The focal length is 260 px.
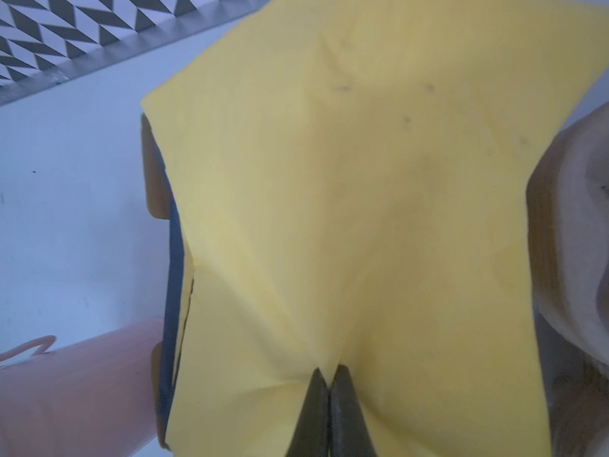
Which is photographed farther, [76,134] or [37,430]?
[76,134]

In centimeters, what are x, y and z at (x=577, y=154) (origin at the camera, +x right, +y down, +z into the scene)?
(10.4, -2.7, 9.3)

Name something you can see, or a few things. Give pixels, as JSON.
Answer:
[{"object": "yellow napkin", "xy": [367, 190]}]

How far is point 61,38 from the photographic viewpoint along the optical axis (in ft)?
0.87

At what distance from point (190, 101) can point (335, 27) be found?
0.08m

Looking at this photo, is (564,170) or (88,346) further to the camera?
(88,346)

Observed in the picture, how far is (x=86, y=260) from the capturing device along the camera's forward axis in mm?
275

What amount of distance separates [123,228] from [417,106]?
0.907 ft

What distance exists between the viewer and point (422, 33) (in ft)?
0.34

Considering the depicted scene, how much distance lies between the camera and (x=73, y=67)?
0.950 feet

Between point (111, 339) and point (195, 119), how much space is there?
16.8cm

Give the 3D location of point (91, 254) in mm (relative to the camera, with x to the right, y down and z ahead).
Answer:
(-215, 26, 272)

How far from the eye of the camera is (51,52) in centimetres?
27.6

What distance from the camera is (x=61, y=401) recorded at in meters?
0.14

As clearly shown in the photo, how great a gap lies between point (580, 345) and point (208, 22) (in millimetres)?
338

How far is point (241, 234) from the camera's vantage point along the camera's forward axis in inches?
4.48

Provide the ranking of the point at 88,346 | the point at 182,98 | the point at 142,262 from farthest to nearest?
1. the point at 142,262
2. the point at 88,346
3. the point at 182,98

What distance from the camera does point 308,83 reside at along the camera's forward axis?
0.11 metres
